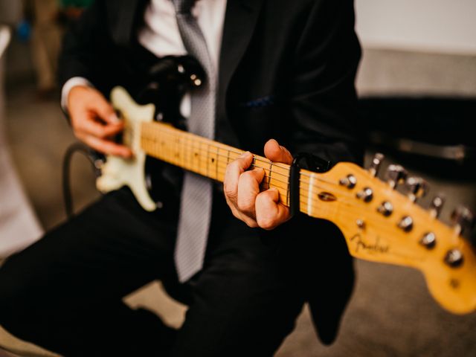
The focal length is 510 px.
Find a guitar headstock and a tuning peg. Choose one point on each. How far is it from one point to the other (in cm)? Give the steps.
Guitar headstock: at (403, 228), depth: about 48.2 cm
Tuning peg: at (462, 219), depth: about 44.1 cm
Difference across the image: about 4.0 cm
Depth difference = 48.2 - 44.1 = 4.1 cm
Straight-line distance = sqrt(difference across the image^2 + depth difference^2) = sqrt(4.0^2 + 4.1^2) = 5.7 cm
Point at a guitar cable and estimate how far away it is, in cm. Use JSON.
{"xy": [67, 171], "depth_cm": 133.2}
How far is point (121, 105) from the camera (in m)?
0.886
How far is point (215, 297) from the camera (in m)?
0.684
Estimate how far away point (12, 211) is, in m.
1.311
